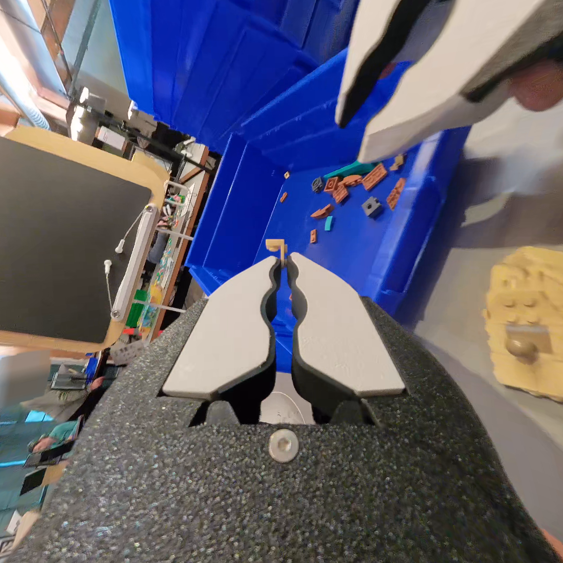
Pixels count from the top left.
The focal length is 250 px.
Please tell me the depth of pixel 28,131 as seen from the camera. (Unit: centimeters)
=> Approximately 39.9 centimetres.
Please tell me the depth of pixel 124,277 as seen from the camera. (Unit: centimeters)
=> Approximately 43.4 centimetres.
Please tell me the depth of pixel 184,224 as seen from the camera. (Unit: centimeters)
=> Approximately 164.7 centimetres.
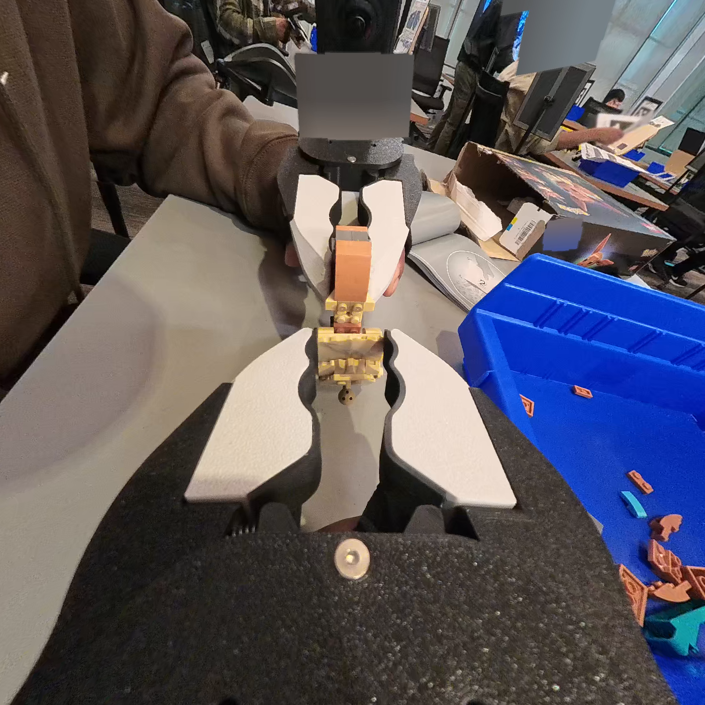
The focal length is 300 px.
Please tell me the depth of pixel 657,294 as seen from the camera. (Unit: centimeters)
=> Approximately 21.7 centimetres.
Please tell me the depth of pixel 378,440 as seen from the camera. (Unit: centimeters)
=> Approximately 19.6 centimetres.
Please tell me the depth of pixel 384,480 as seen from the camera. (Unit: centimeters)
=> Approximately 7.9 centimetres.
